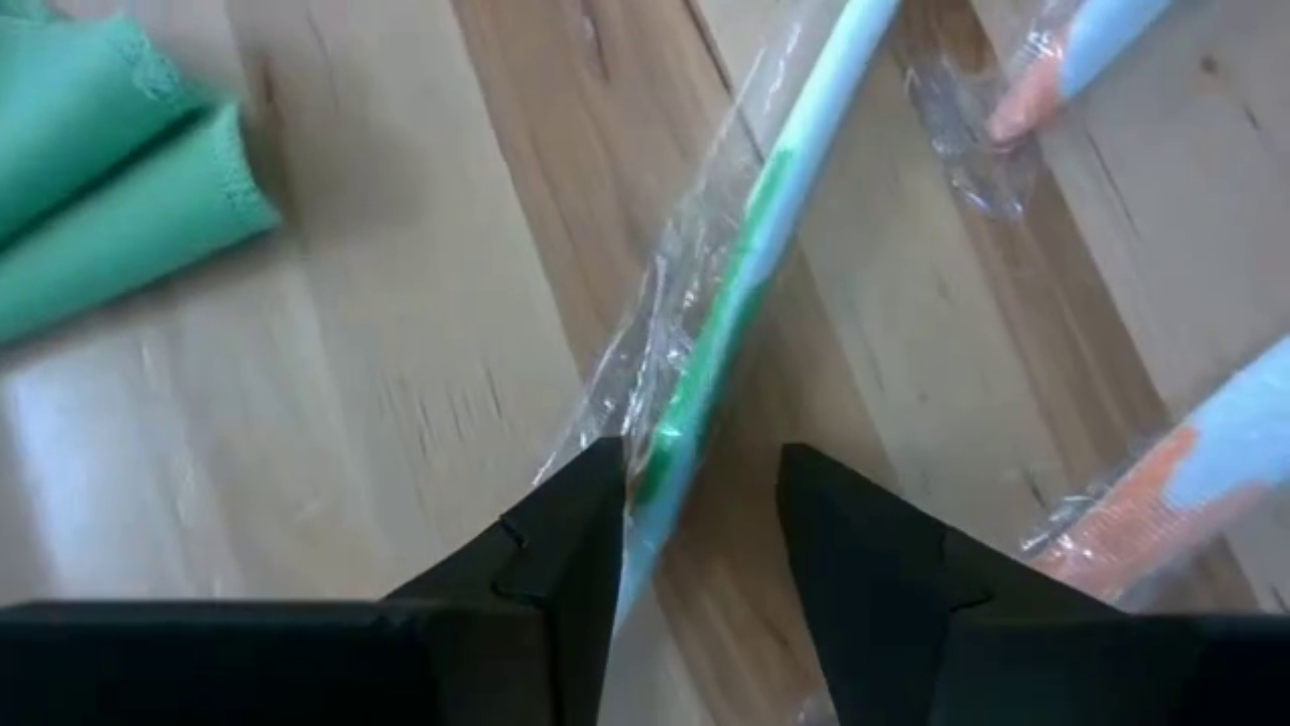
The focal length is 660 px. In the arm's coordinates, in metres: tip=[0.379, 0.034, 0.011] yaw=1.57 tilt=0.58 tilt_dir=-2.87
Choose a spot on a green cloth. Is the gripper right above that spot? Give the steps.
Green cloth: pixel (132, 194)
Where the gripper would land: (709, 482)
Offset right in the picture ~ -0.099 m
Offset up in the picture ~ 0.051 m
Picture right, in the arm's axes = (cos(yaw), sin(yaw)) = (cos(1.57), sin(1.57)) = (0.001, 1.000)
Picture up, in the arm's axes = (-sin(yaw), cos(yaw)) = (-1.000, 0.001)
Move = offset right * picture right + offset up * picture up = -0.099 * (0.001, 1.000) + 0.051 * (-1.000, 0.001) = (-0.051, -0.099) m
Goal = tip + move = (0.379, 0.034) + (-0.051, -0.099) = (0.328, -0.065) m
Length of the move = sqrt((-0.051)**2 + (-0.099)**2) = 0.111 m
Lined up (within 0.02 m)? 0.111 >= 0.02, so no
